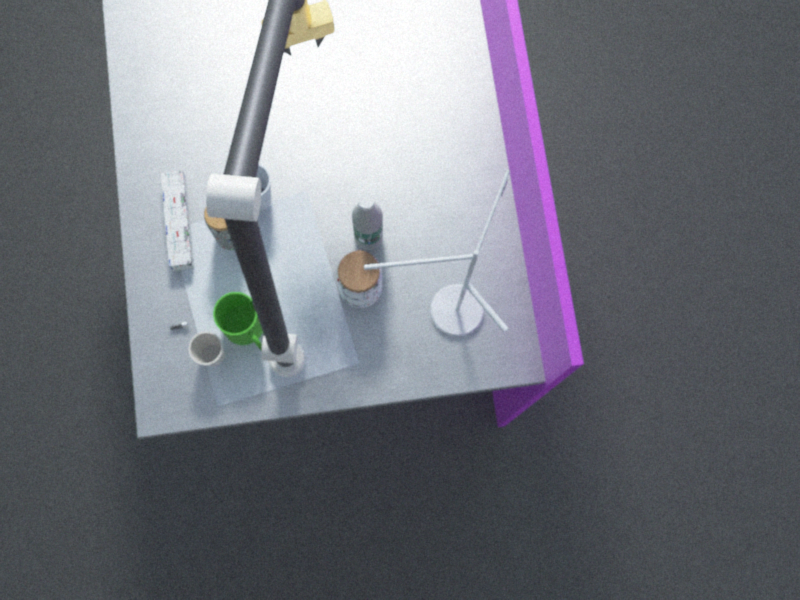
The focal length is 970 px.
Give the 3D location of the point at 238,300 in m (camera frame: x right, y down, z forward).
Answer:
(-0.317, 0.001, 1.905)

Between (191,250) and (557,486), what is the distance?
132.1cm

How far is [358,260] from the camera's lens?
183.9 cm

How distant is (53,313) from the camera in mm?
2828

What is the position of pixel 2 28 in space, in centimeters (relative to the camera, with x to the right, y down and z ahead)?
(-123.8, -84.6, 302.5)

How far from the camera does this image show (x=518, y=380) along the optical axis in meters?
1.931

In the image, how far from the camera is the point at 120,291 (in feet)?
9.333

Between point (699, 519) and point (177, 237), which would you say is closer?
point (177, 237)

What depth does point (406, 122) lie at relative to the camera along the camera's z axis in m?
2.049

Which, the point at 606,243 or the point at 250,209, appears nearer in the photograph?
the point at 250,209

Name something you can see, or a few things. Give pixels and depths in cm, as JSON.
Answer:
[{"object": "mug", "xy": [238, 319], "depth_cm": 194.5}, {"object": "jar", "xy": [358, 280], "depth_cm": 183.1}]

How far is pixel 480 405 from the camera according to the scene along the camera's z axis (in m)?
2.785

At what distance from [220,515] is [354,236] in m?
1.126

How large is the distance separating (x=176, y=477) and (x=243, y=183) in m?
1.726

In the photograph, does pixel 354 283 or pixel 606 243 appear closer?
pixel 354 283

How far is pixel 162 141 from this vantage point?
2.032 meters

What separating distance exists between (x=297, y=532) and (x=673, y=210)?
57.28 inches

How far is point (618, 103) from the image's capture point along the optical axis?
2.996 meters
